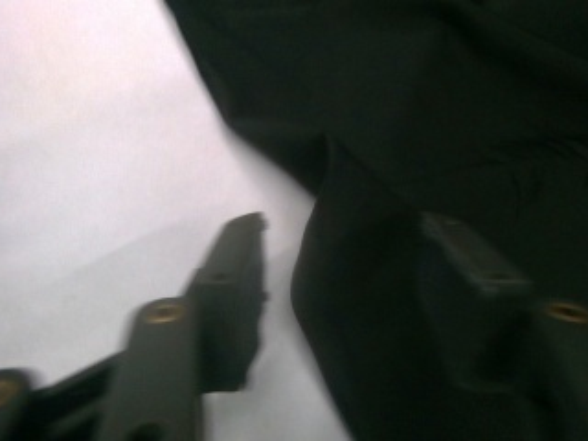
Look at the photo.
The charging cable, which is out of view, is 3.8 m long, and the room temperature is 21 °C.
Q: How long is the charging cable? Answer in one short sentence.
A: The charging cable is 3.8 m long.
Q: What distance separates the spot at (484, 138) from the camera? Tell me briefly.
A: About 0.158 meters from the camera.
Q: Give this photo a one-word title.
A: Fabric
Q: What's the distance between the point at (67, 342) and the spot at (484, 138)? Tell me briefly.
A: Best guess: 0.161 meters.
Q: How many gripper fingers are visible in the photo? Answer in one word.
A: Two
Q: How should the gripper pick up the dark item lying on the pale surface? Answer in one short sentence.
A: Pinch its raised fold gently between the fingers and lift slowly.
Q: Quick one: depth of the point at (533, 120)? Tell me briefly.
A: The depth is 0.167 meters.
